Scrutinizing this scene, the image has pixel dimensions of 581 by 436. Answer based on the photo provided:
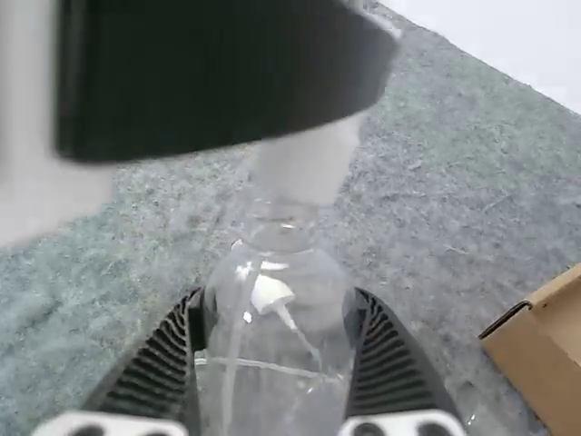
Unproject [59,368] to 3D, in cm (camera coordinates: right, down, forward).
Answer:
(-12.0, 7.5, 20.6)

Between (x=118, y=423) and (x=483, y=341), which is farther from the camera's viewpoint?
(x=483, y=341)

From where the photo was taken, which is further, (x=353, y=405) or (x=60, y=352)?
(x=60, y=352)

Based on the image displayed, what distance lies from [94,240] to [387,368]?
0.207 m

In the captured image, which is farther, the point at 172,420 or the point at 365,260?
the point at 365,260

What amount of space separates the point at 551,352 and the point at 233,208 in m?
0.189

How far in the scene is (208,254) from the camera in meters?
0.243

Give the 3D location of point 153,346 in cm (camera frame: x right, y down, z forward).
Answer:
(-3.5, 3.1, 9.9)

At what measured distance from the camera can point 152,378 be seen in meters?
0.088

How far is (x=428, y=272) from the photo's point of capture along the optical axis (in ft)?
0.853

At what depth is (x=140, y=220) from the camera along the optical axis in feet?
0.829

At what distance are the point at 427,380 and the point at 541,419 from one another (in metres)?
0.172

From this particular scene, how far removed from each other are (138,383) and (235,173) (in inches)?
8.16

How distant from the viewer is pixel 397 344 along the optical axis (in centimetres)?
10.3

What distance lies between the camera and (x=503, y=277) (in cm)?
26.4

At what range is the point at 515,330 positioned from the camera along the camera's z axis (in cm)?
20.4

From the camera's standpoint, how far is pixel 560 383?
19.4 cm

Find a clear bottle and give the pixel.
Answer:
[273,381]
